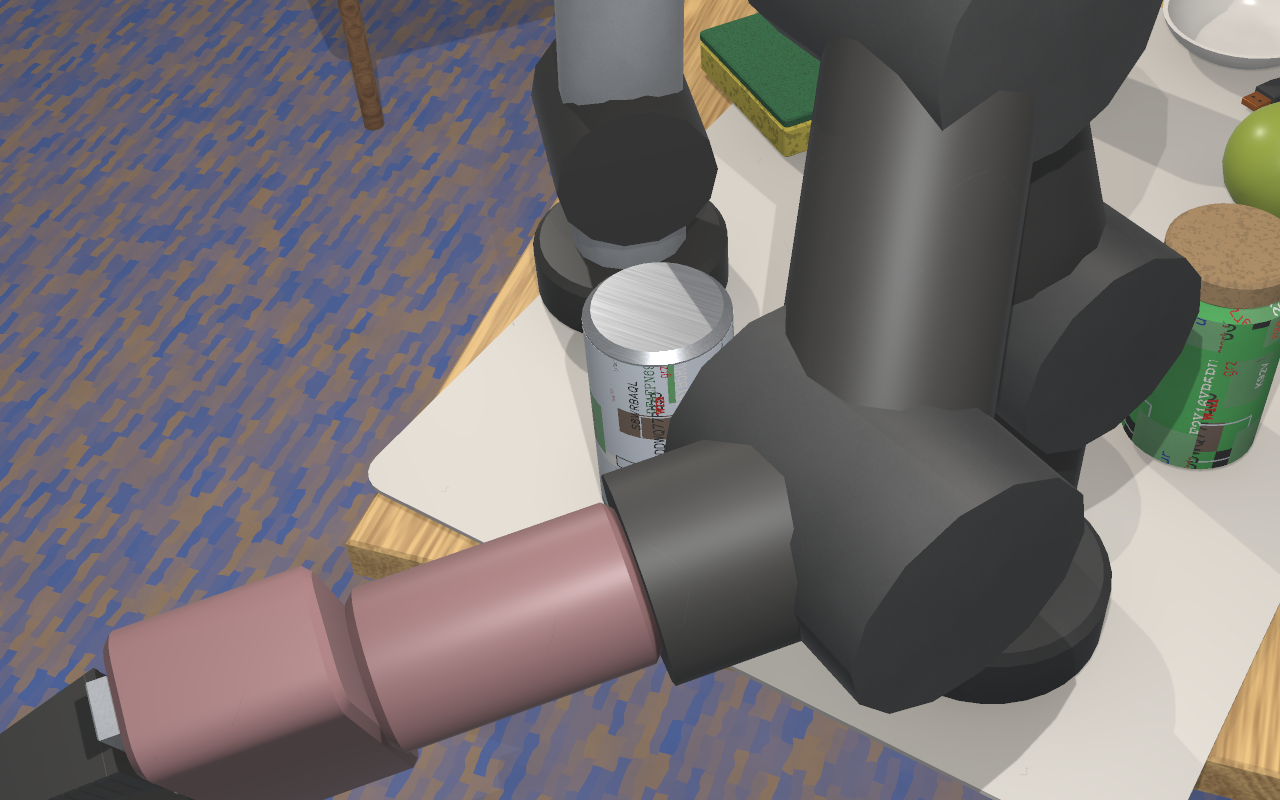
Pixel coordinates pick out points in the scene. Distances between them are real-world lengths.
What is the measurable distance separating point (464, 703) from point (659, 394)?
0.272 meters

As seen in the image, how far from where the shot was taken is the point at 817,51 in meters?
0.460

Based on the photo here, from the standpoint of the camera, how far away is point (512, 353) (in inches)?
33.45

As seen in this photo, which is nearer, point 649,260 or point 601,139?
point 601,139

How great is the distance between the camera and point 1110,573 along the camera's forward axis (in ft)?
2.245

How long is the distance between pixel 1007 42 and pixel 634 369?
0.284m

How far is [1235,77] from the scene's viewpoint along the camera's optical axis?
988mm

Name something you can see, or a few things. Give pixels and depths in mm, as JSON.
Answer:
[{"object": "jar", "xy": [1220, 343], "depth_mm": 699}]

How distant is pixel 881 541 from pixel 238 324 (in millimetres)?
1626

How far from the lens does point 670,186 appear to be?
2.588 ft

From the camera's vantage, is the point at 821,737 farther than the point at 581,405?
Yes

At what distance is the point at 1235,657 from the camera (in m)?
0.688

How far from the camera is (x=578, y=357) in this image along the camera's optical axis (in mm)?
844

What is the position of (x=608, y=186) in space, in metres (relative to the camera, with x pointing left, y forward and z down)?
(0.016, 0.781, -0.105)

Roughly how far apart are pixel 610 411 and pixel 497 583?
0.907 feet

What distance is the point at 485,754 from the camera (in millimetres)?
1482

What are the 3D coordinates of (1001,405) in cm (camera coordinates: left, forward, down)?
(-12.6, 55.3, 0.2)

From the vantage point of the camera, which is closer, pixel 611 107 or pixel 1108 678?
pixel 1108 678
